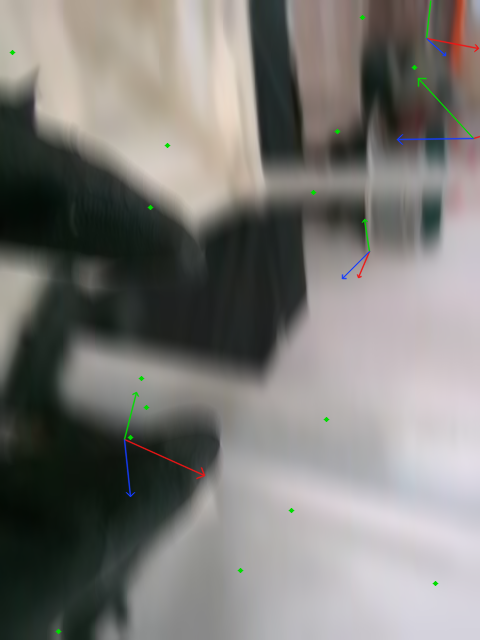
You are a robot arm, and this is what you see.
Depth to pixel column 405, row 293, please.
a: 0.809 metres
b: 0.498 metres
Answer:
a: 0.809 metres
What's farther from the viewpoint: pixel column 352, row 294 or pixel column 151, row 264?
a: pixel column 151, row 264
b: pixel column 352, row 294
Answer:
b: pixel column 352, row 294
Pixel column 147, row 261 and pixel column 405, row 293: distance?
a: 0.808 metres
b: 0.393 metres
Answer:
a: 0.808 metres
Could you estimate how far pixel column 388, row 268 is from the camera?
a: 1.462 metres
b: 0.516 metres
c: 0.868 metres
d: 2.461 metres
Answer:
c: 0.868 metres
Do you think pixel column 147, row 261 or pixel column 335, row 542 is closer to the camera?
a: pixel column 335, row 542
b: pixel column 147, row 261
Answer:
b: pixel column 147, row 261
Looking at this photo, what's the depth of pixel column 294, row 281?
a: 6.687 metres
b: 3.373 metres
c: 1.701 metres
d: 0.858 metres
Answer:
d: 0.858 metres
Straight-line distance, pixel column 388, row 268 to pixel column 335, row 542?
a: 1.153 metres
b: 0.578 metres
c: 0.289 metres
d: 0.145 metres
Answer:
b: 0.578 metres
